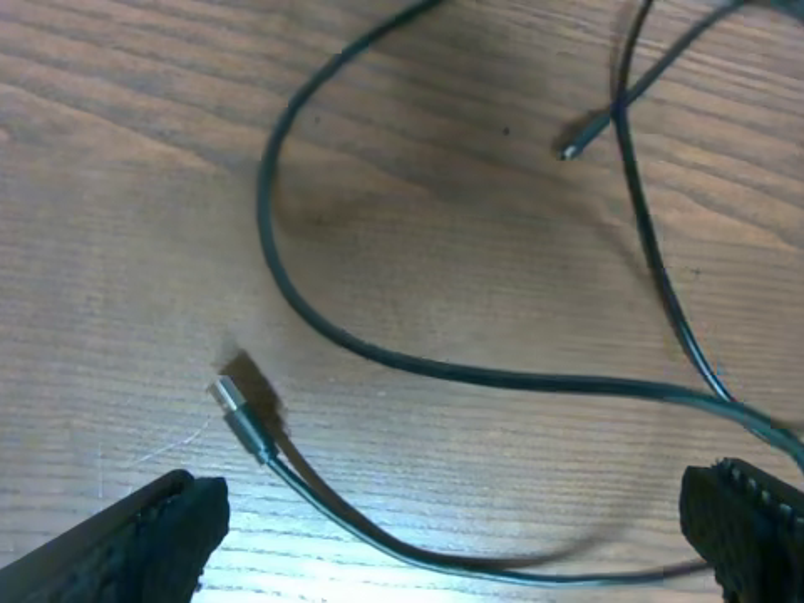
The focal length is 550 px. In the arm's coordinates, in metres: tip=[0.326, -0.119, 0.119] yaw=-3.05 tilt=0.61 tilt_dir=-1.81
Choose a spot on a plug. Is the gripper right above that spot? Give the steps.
Plug: at (240, 411)
Going straight down, the gripper lands at: (380, 421)
Error right in the image ≈ -0.054 m
Error up in the image ≈ 0.004 m
Image right, in the arm's axes = (cos(yaw), sin(yaw)) = (cos(-3.05), sin(-3.05)) = (-0.996, -0.091)
Image up, in the arm's axes = (-sin(yaw), cos(yaw)) = (0.091, -0.996)
Move = error right * image right + error up * image up = -0.054 * (-0.996, -0.091) + 0.004 * (0.091, -0.996) = (0.054, 0.001) m
Target = tip + move = (0.326, -0.119) + (0.054, 0.001) = (0.380, -0.118) m
Length of the move = sqrt(0.054^2 + 0.001^2) = 0.054 m
Lined up (within 0.02 m)? 0.054 >= 0.02, so no
